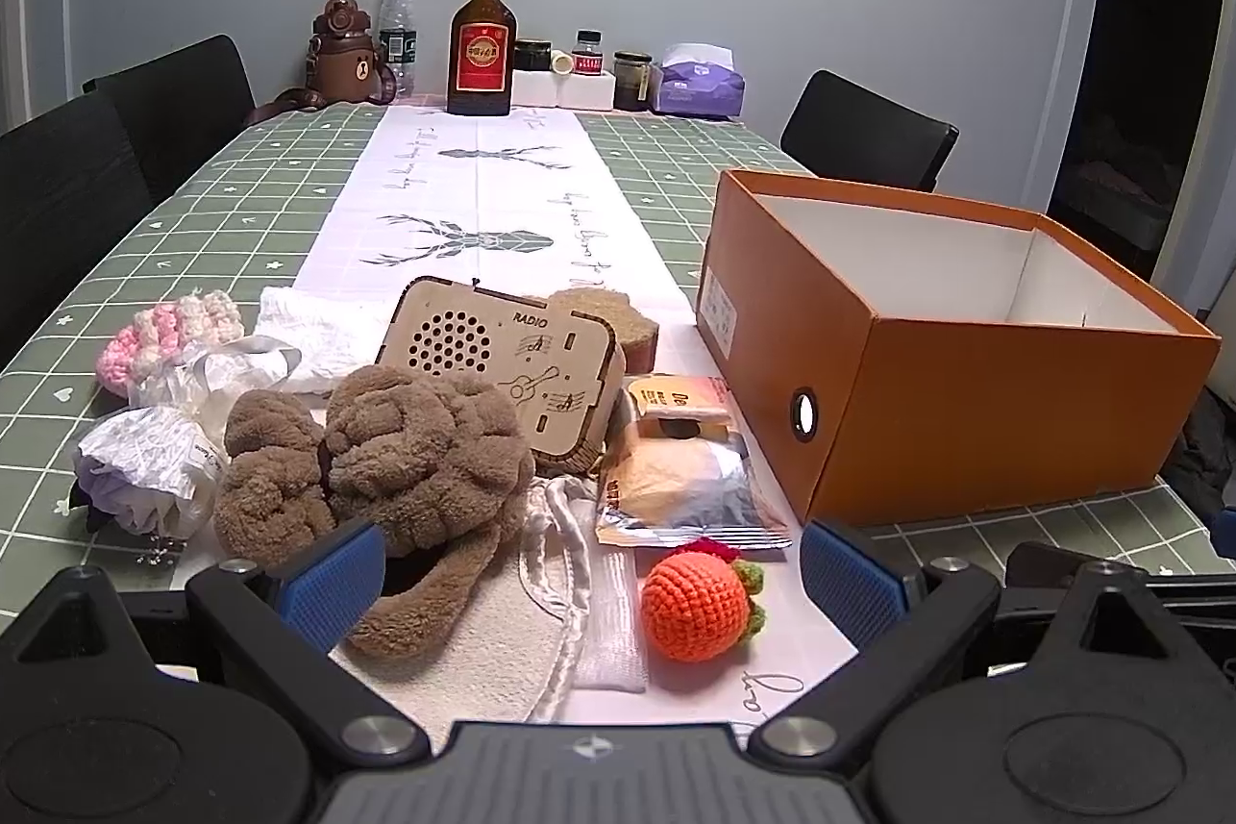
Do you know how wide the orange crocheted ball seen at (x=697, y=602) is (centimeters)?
4.1
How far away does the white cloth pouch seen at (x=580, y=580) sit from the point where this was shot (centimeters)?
27.6
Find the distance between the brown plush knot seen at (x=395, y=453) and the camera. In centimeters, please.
25.0
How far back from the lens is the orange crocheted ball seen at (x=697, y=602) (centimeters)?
24.5
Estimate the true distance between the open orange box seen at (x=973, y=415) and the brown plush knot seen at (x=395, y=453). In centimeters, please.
26.3
